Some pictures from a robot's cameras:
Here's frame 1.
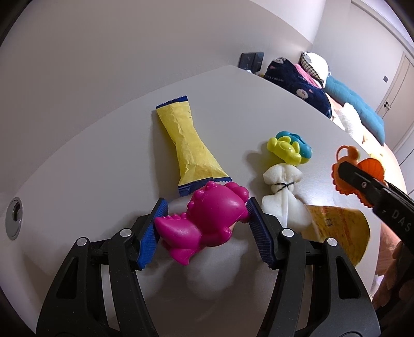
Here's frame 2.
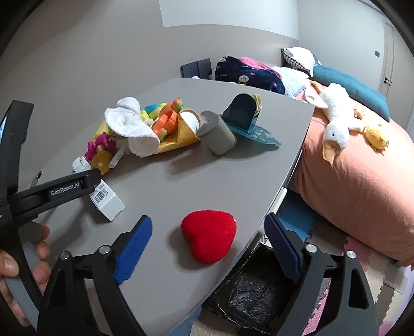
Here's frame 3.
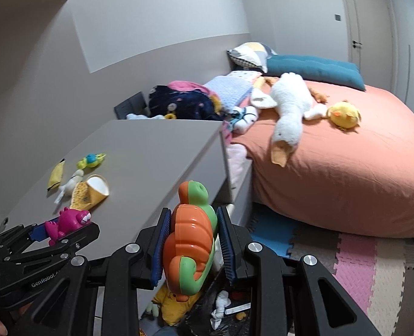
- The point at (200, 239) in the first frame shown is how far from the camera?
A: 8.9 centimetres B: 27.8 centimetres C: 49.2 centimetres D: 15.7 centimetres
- A: 8.9 centimetres
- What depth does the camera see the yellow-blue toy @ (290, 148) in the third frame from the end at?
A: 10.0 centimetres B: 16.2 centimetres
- B: 16.2 centimetres
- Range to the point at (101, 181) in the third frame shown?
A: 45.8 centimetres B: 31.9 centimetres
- B: 31.9 centimetres
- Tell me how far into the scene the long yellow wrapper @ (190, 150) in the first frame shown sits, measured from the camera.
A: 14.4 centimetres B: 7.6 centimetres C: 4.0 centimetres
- A: 14.4 centimetres
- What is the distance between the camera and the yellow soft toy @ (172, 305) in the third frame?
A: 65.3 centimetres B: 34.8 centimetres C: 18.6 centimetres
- A: 65.3 centimetres
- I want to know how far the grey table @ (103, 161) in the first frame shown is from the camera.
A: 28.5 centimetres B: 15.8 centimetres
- B: 15.8 centimetres
